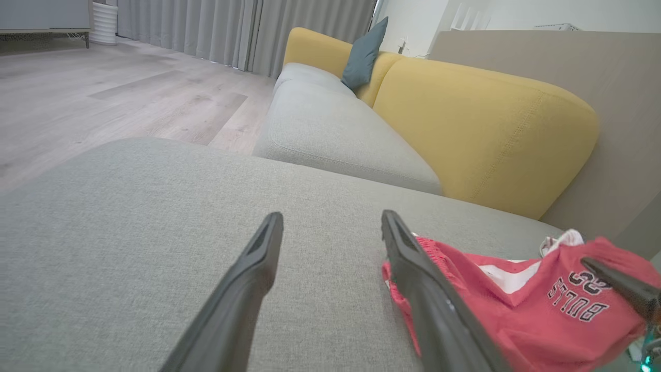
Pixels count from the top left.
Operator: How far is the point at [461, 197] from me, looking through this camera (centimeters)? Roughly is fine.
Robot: 76 cm
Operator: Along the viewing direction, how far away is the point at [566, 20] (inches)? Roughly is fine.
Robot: 43 in
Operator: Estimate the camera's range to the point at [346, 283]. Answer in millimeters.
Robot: 254 mm
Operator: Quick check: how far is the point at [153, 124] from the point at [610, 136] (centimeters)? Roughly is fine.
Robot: 180 cm
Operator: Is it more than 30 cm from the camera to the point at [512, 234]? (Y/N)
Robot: Y
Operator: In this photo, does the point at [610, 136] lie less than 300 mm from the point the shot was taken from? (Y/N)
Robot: N
